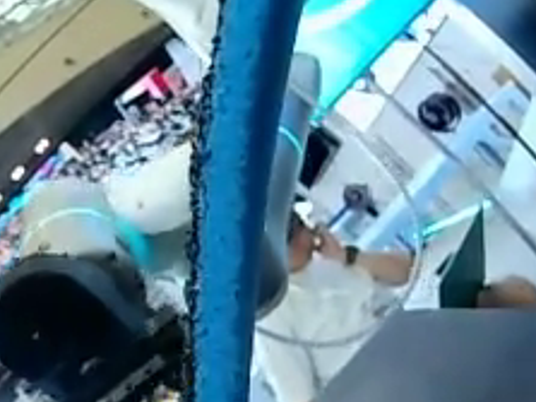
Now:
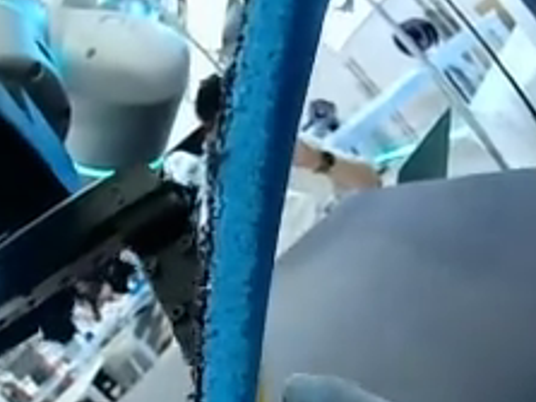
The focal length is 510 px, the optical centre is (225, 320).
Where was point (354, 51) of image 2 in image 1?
[382, 131]
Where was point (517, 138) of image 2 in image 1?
out of view
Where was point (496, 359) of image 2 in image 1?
out of view
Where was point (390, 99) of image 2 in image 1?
[420, 186]
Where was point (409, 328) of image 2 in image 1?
out of view
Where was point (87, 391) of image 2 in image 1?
out of view
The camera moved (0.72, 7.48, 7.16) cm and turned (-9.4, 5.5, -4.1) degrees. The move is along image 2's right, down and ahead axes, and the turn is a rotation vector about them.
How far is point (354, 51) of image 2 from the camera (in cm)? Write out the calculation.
Same point in image 1: (382, 131)
Lens distortion: too large to triangulate
Depth by eye ≈ 381.5 cm
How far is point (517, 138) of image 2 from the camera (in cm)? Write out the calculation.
Same point in image 1: out of view, so can't triangulate
Depth by eye ≈ 164.3 cm
